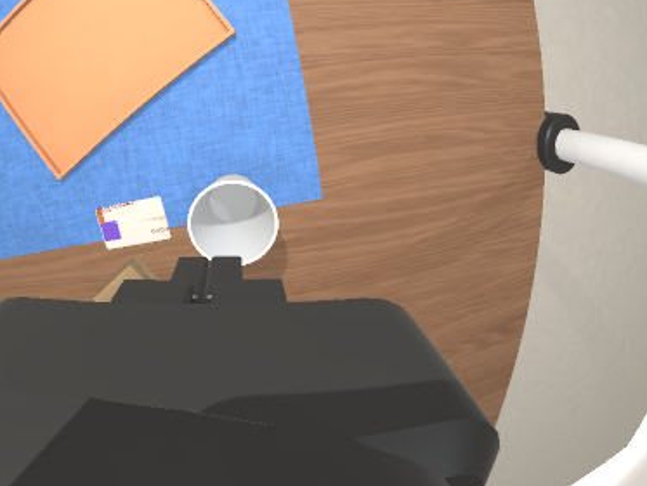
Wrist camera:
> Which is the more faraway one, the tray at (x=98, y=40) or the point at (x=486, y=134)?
point at (x=486, y=134)
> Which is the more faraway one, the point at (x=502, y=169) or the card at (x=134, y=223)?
point at (x=502, y=169)
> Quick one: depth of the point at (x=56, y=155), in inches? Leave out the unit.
14.3
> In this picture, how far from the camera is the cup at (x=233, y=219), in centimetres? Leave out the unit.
43.9
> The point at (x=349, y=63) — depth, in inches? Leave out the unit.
16.1
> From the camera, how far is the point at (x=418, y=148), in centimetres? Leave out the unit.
46.5
